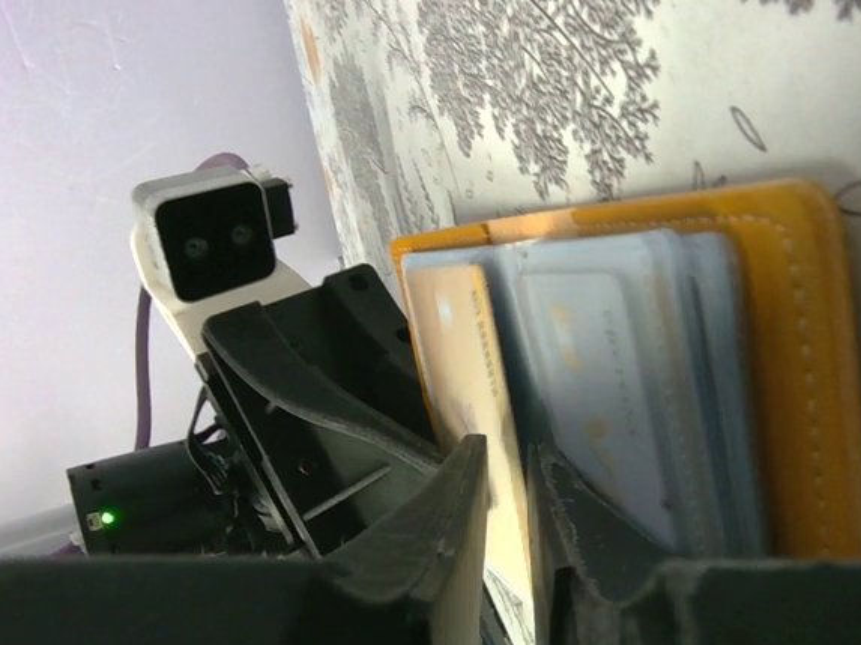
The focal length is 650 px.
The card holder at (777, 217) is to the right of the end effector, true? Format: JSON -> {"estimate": true}
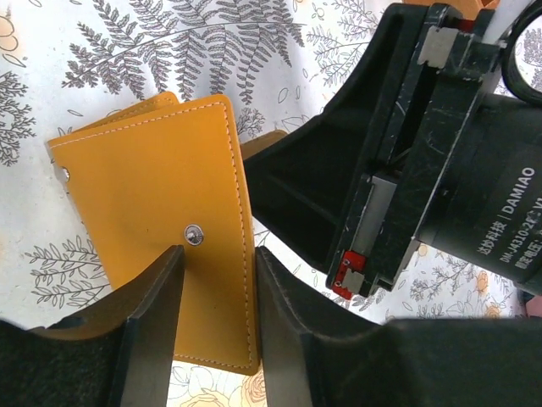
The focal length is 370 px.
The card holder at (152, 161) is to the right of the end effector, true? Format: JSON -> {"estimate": false}
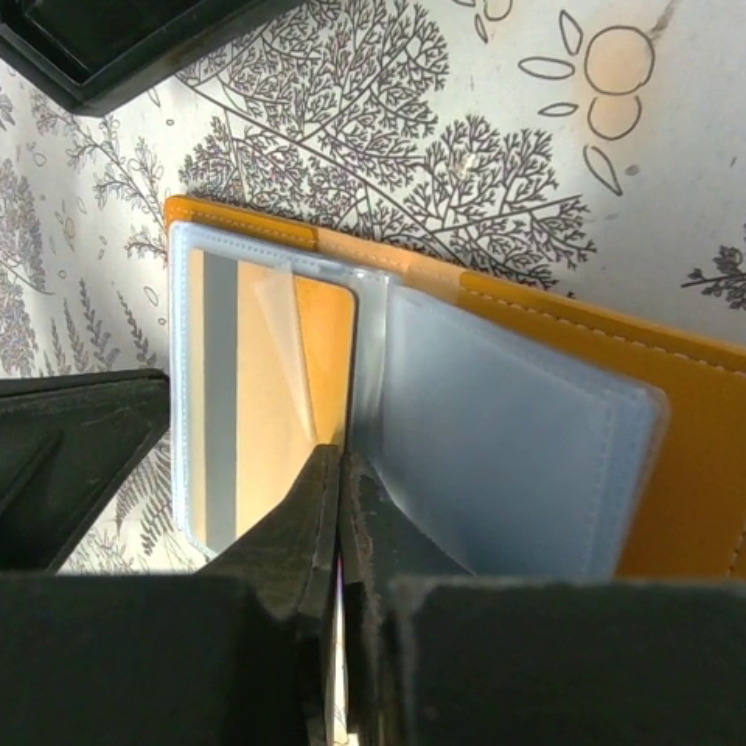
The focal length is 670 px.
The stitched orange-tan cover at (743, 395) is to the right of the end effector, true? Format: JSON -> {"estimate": true}
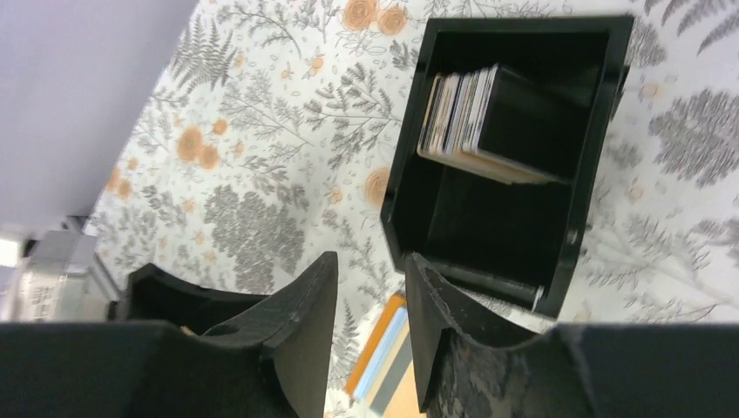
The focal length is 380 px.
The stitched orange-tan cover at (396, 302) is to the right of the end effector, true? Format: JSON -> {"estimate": true}
